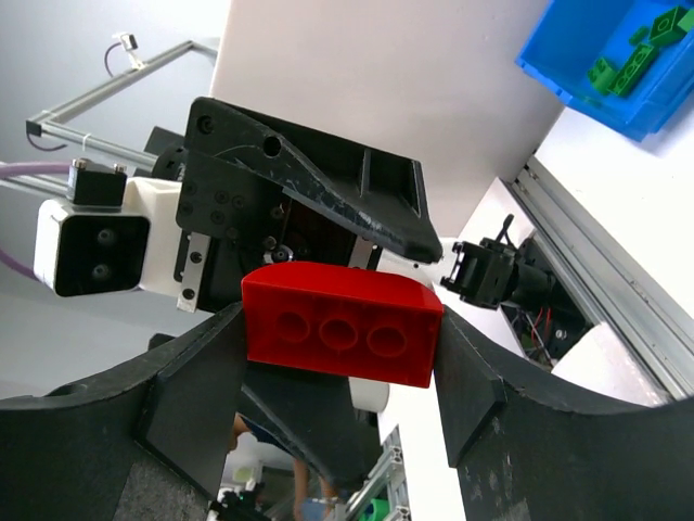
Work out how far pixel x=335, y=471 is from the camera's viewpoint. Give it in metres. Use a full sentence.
Pixel x=335, y=471 lies at roughly 0.15 m from the camera.
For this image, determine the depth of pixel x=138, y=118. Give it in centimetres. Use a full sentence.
The distance from the camera to pixel x=138, y=118 is 217 cm.
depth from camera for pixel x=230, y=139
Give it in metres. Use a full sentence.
Pixel x=230, y=139 is at a depth of 0.17 m.
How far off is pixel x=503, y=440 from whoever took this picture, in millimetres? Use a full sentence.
In this image, the depth of pixel x=503, y=440 is roughly 74 mm.
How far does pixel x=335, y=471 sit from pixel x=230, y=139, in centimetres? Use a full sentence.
In the real scene, pixel x=230, y=139 and pixel x=335, y=471 are separated by 13 cm, point to point.
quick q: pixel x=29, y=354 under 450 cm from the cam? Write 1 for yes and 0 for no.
1
